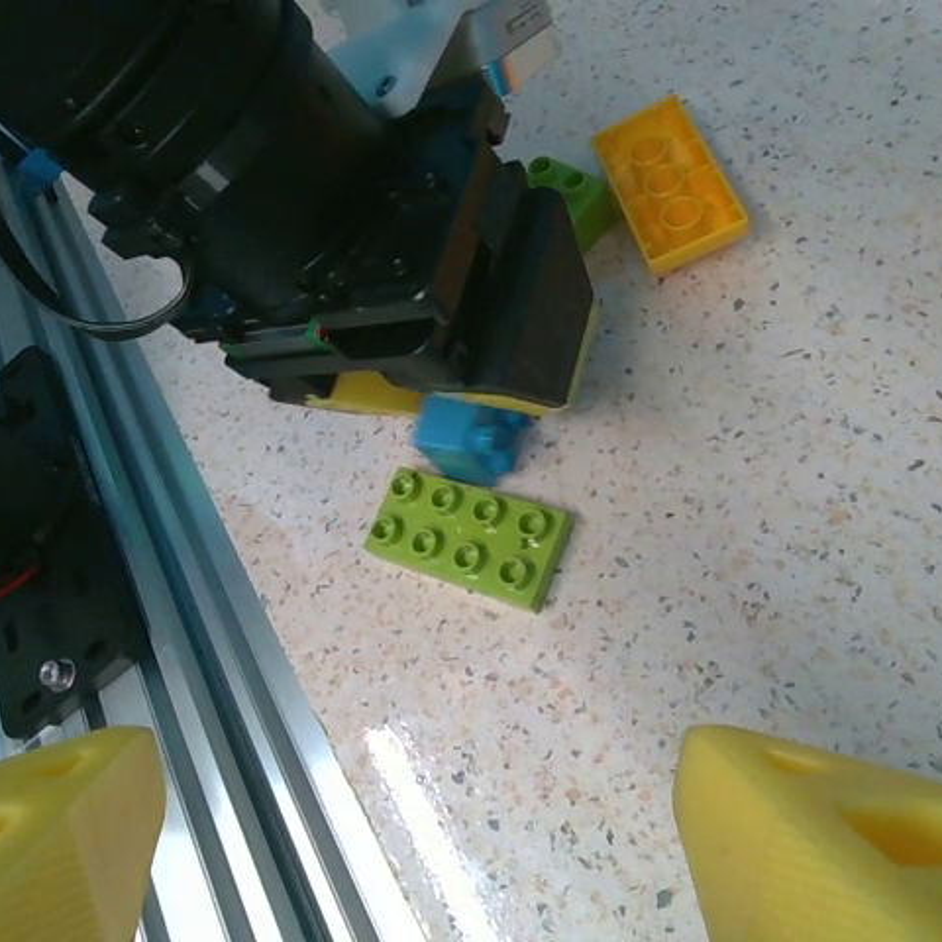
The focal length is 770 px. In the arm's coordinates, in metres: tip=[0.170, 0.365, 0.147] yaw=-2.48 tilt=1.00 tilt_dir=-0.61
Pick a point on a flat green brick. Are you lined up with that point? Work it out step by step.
Flat green brick: pixel (471, 532)
Spot straight below the gripper: (630, 821)
Error right in the picture ~ -0.036 m
Error up in the picture ~ 0.085 m
Picture right, in the arm's axes = (cos(yaw), sin(yaw)) = (cos(-2.48), sin(-2.48)) = (-0.789, -0.614)
Picture up, in the arm's axes = (-sin(yaw), cos(yaw)) = (0.614, -0.789)
Move = error right * picture right + error up * picture up = -0.036 * (-0.789, -0.614) + 0.085 * (0.614, -0.789) = (0.081, -0.045) m
Target = tip + move = (0.170, 0.365) + (0.081, -0.045) = (0.251, 0.320) m
Length of the move = sqrt(0.081**2 + (-0.045)**2) = 0.093 m
Lined up (within 0.02 m)? 0.093 >= 0.02, so no
